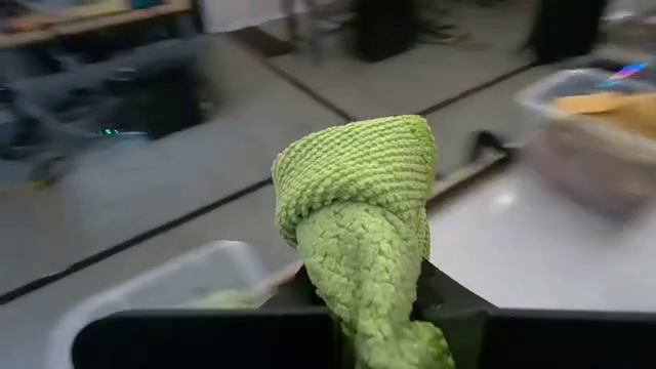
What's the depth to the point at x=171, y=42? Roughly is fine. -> ~2.4 meters
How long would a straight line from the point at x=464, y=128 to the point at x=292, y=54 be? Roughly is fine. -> ~2.3 meters
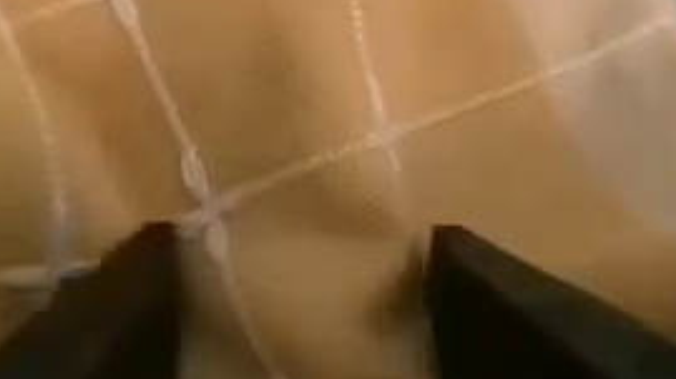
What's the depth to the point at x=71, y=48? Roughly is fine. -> ~0.1 meters
